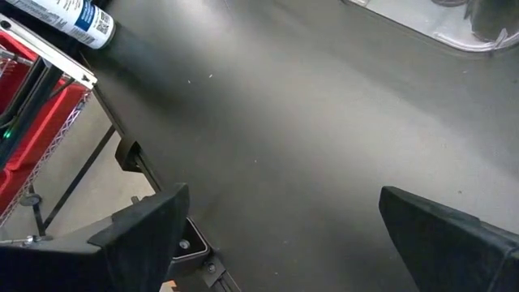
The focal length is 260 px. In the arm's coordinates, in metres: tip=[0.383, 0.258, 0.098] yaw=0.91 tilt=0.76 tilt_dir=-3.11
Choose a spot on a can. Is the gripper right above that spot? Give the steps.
Can: pixel (73, 15)
Where the gripper would land: (345, 196)
Offset right in the picture ≈ -0.338 m
Offset up in the picture ≈ 0.245 m
Picture right, in the arm's axes = (cos(yaw), sin(yaw)) = (cos(0.91), sin(0.91)) = (0.614, 0.790)
Picture up, in the arm's axes = (-sin(yaw), cos(yaw)) = (-0.790, 0.614)
Move = offset right × picture right + offset up × picture up = -0.338 × (0.614, 0.790) + 0.245 × (-0.790, 0.614) = (-0.401, -0.117) m
Target = tip + move = (0.383, 0.258) + (-0.401, -0.117) = (-0.018, 0.141) m
Length of the move = √((-0.401)² + (-0.117)²) = 0.418 m
Lined up (within 0.02 m)? 0.418 ≥ 0.02, so no
